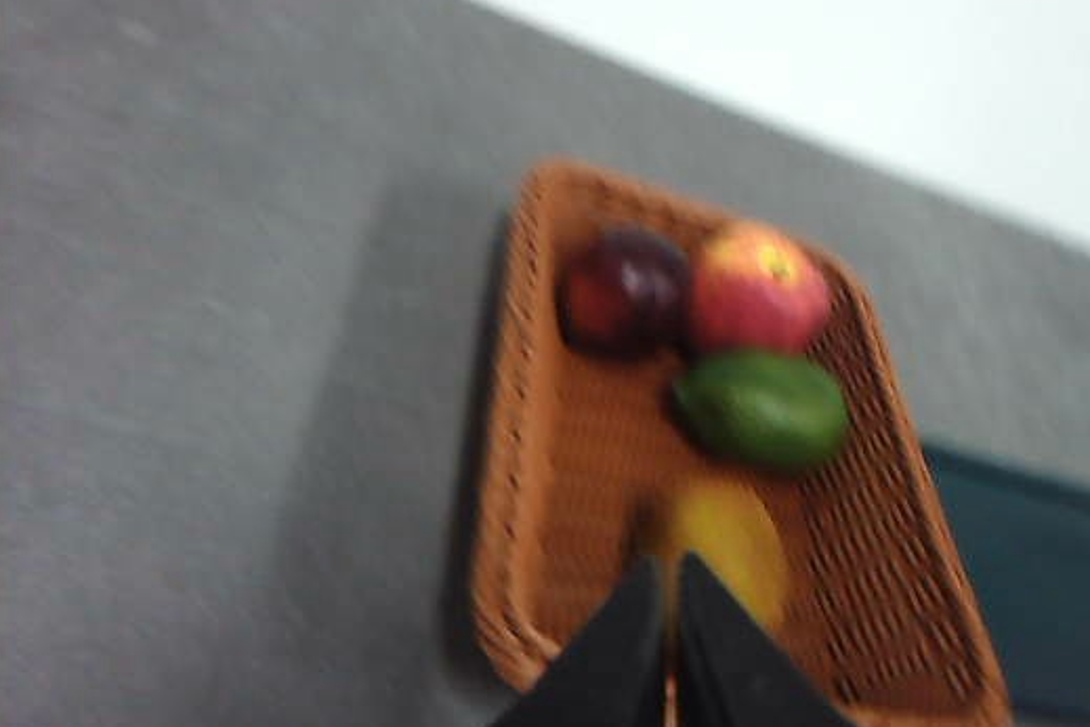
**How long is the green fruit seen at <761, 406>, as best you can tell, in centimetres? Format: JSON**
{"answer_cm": 8.1}

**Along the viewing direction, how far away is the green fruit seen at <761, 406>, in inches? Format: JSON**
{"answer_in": 16.3}

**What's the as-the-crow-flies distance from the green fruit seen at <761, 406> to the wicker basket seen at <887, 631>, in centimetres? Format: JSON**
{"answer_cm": 10.5}

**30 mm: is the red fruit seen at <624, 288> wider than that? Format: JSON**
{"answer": true}

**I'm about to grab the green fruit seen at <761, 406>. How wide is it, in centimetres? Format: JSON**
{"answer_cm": 5.0}

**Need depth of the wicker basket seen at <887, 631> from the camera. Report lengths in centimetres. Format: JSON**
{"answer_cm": 38.2}

